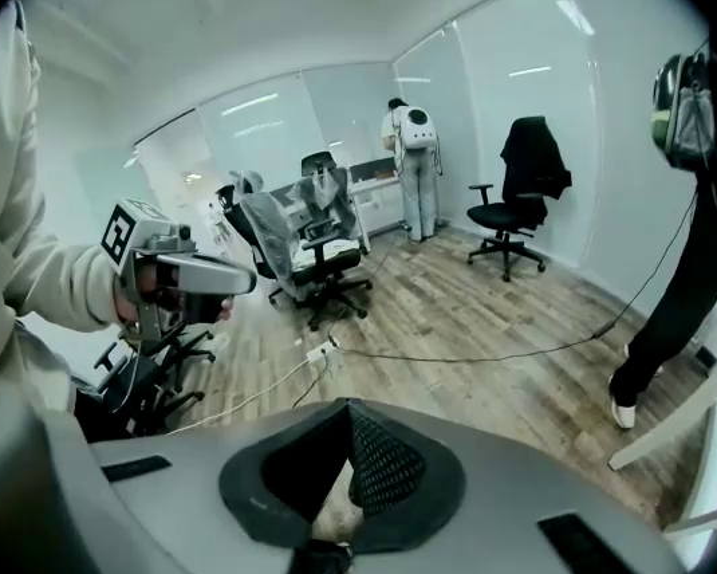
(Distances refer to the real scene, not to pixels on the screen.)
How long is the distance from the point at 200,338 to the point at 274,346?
3.010ft

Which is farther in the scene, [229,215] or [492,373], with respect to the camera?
[229,215]

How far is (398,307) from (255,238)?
127.6 centimetres

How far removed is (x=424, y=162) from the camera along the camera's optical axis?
2006 millimetres

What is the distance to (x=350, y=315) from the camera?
1.557m

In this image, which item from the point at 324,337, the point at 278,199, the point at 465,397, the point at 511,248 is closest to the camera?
the point at 465,397

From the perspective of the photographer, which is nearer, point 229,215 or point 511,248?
point 229,215

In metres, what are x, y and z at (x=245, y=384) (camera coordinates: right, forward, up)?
(-0.767, 1.177, -0.659)

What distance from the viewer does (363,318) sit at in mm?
1496

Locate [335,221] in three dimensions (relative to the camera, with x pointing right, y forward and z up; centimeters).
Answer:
(-23.7, 210.2, 69.2)

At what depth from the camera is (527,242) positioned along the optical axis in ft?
5.567

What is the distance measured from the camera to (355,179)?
8.600 ft

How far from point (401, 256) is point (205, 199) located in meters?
3.045

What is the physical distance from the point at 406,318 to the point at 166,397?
205.4 cm

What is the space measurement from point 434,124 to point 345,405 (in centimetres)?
306.2

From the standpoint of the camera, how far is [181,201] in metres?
2.429

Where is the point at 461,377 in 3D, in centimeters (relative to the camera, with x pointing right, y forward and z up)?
(53.5, 92.6, -45.6)

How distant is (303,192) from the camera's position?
6.107ft

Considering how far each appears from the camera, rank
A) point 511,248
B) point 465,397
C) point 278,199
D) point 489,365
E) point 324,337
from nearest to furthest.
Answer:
point 465,397
point 489,365
point 324,337
point 511,248
point 278,199

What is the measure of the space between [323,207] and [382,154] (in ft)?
4.695

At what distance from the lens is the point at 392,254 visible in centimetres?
233.0

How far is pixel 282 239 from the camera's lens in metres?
1.219

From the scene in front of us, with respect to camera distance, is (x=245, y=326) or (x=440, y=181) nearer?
(x=245, y=326)
